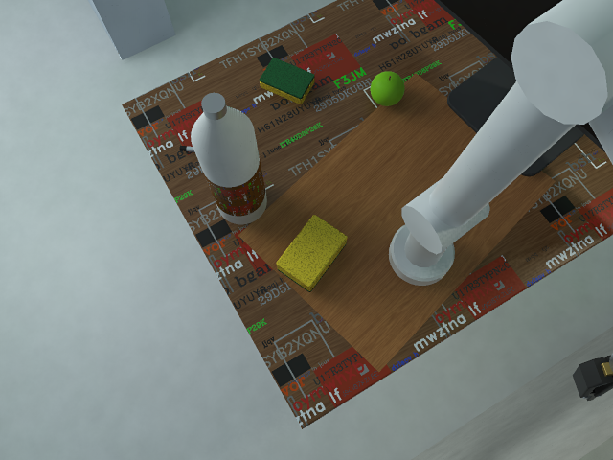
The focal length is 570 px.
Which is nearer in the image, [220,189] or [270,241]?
[220,189]

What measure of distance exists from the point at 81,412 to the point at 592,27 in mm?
1686

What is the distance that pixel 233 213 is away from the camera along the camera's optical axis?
93.8 centimetres

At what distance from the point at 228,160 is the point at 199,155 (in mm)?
41

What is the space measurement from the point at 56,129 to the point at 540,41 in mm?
1928

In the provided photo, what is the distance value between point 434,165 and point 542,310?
959 mm

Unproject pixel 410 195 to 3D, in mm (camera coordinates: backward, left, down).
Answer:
(-1002, -183, -62)

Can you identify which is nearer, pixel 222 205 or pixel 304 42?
pixel 222 205

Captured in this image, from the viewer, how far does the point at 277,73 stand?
106.4cm

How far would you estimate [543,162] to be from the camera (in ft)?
3.316

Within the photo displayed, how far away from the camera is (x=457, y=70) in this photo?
1.092 meters

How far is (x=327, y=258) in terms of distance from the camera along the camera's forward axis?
3.030 ft

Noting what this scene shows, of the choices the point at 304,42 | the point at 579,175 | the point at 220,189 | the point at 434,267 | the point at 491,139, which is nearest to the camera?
the point at 491,139

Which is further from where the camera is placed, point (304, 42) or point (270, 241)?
point (304, 42)

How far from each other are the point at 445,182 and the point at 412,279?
285 millimetres

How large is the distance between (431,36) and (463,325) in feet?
1.875

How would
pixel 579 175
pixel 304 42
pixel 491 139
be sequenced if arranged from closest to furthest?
pixel 491 139, pixel 579 175, pixel 304 42

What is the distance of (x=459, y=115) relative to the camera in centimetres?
105.1

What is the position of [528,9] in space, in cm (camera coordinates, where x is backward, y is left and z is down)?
(-86.9, -34.0, -33.8)

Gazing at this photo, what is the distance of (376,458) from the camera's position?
1612 millimetres

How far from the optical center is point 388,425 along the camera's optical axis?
164.3 centimetres

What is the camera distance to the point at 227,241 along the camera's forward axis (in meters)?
0.975

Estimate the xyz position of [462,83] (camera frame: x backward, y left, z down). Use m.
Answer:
(-1.070, -0.293, -0.275)
